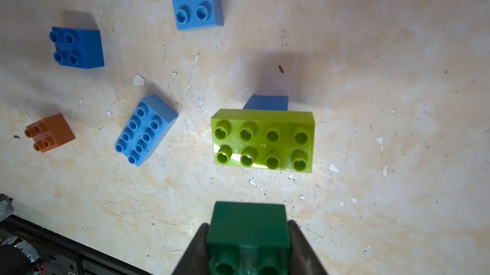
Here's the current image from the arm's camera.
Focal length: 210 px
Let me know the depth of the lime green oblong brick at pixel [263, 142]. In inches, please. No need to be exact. ~5 in
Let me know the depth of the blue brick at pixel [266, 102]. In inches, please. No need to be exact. ~6 in
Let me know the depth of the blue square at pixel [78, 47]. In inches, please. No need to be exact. ~7 in
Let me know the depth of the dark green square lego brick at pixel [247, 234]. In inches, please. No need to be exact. ~3 in
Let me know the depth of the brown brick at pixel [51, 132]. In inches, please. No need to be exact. ~9 in
